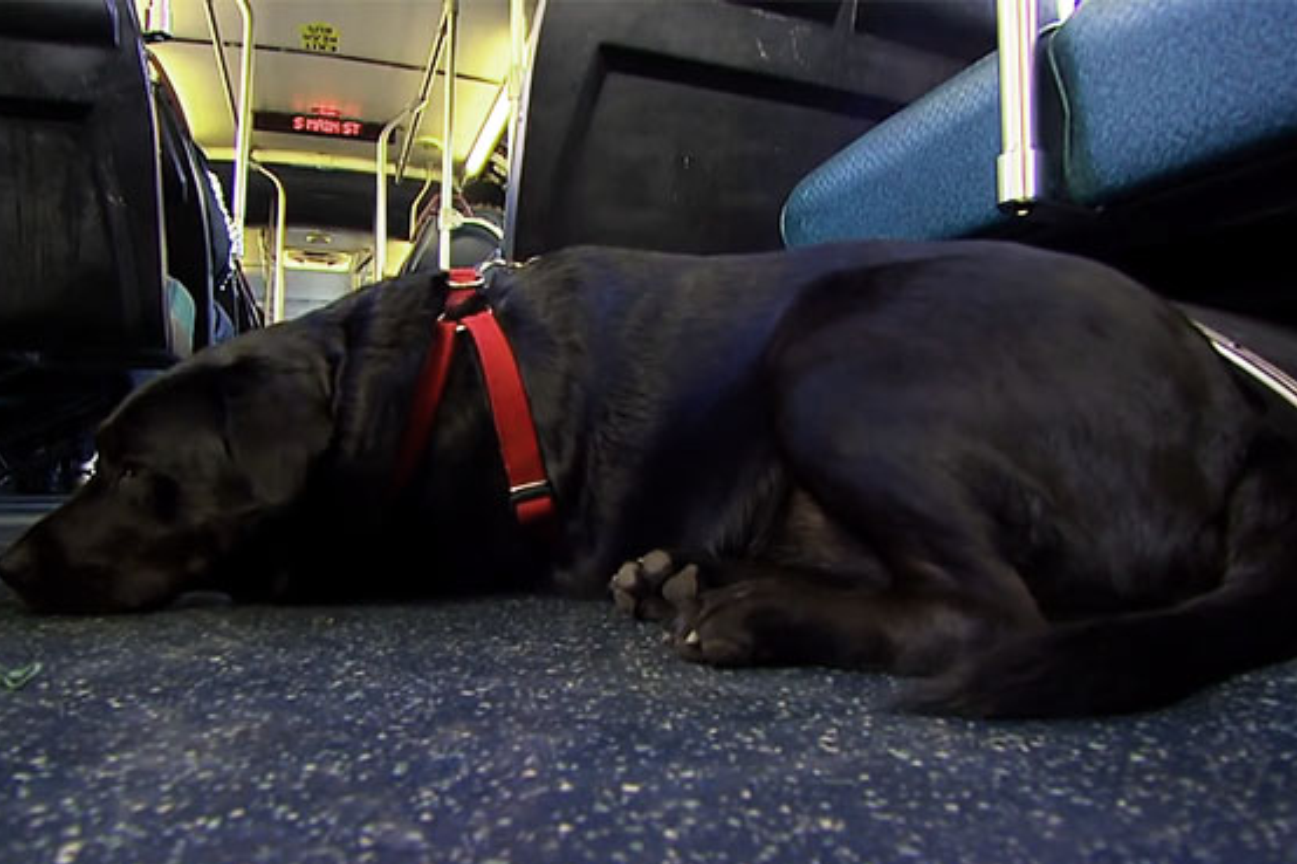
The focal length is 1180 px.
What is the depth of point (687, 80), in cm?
129.5
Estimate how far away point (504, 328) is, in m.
0.93
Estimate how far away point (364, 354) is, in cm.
91.3
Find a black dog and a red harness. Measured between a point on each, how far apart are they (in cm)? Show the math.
Black dog: at (747, 469), depth ≈ 86.5 cm
Red harness: at (497, 396), depth ≈ 88.4 cm
Gap across the image ≈ 19.4 cm
Depth gap = 88.4 - 86.5 = 1.9 cm
Total distance = sqrt(gap across the image^2 + depth gap^2) = sqrt(19.4^2 + 1.9^2) = 19.5 cm
